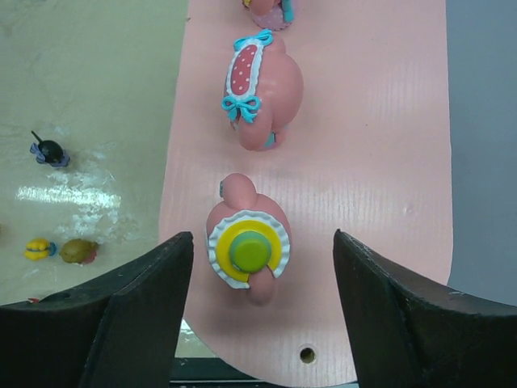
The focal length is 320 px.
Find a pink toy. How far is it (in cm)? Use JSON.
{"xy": [262, 97], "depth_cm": 13.9}
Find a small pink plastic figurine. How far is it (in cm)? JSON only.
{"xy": [275, 15], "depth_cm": 19.3}
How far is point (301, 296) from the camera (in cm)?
18.0
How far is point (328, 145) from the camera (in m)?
0.195
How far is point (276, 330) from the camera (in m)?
0.175
